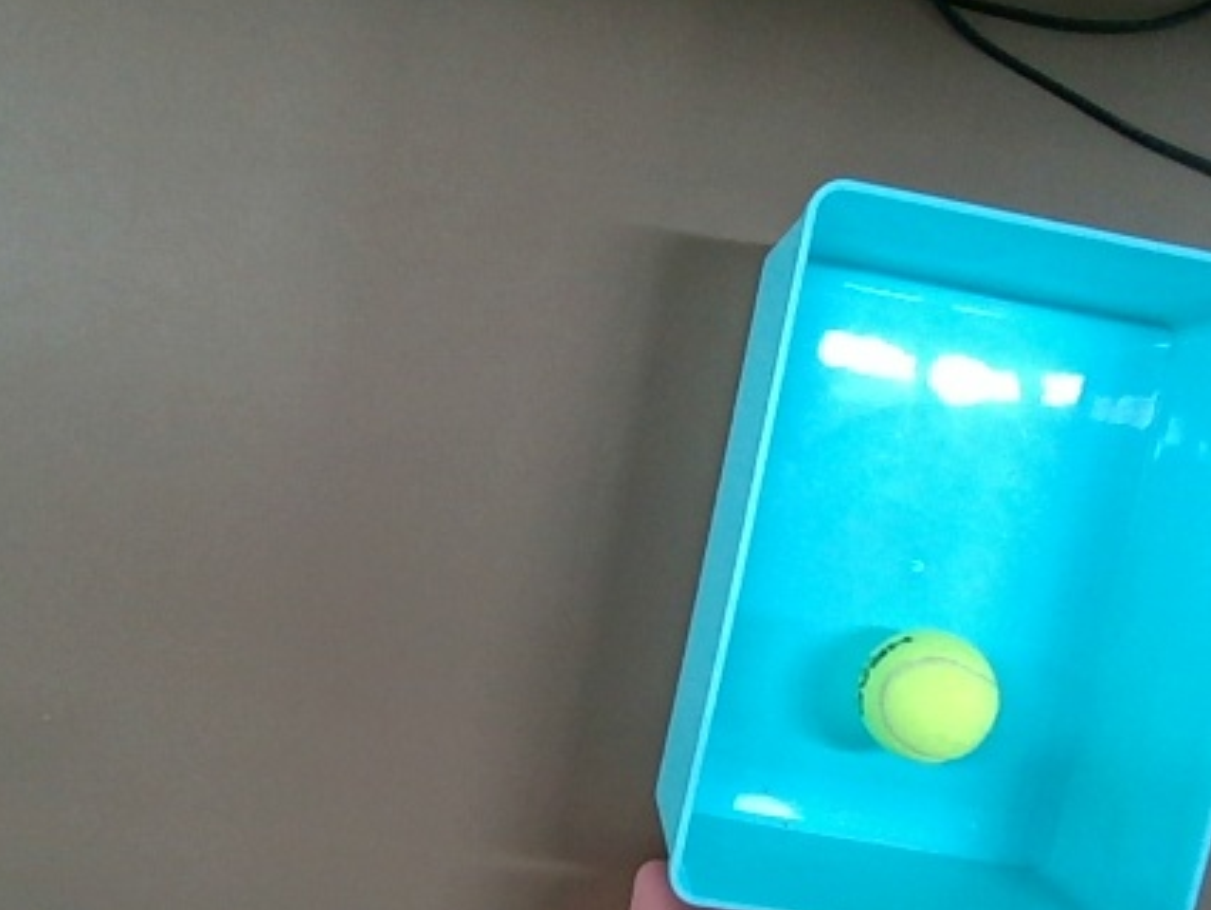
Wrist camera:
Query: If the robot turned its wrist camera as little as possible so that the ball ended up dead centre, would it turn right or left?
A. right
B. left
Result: A
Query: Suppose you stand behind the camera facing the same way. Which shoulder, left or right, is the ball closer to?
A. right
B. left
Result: A
